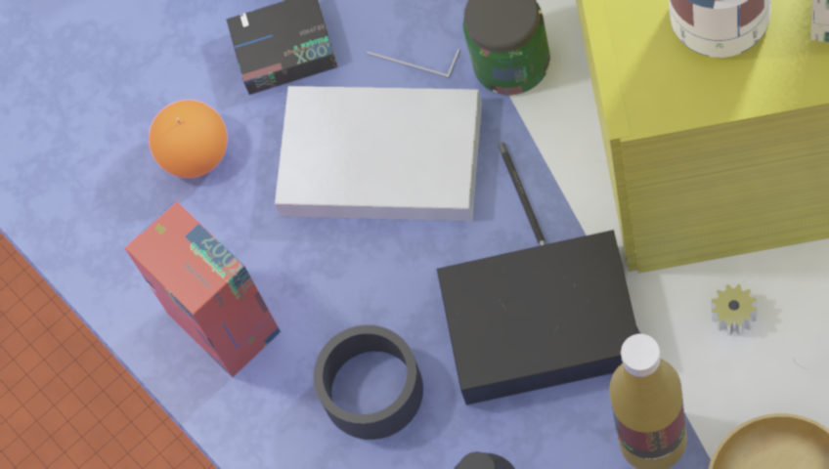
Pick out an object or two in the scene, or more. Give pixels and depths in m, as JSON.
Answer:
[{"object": "box", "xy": [281, 44], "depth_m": 2.248}]

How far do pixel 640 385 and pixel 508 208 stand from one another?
0.334m

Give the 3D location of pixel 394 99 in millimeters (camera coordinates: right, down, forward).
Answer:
(-19, -127, 2207)

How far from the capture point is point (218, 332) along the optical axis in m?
2.066

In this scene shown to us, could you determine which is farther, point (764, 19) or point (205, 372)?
point (205, 372)

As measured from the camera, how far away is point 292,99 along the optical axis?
222.1 cm

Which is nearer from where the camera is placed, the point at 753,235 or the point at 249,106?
the point at 753,235

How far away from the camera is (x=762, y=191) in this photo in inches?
79.05

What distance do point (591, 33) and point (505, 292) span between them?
293mm

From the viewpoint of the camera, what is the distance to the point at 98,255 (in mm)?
2221

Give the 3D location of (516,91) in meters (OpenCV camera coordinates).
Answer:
(0.096, -0.135, 2.213)

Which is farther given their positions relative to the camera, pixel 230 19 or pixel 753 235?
pixel 230 19

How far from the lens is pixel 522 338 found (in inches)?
82.16

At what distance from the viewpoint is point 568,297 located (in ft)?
6.876

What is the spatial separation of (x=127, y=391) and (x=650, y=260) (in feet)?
3.888

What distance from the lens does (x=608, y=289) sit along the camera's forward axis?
209.3cm

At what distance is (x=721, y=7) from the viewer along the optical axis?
1.811m

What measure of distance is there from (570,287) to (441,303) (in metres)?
0.129
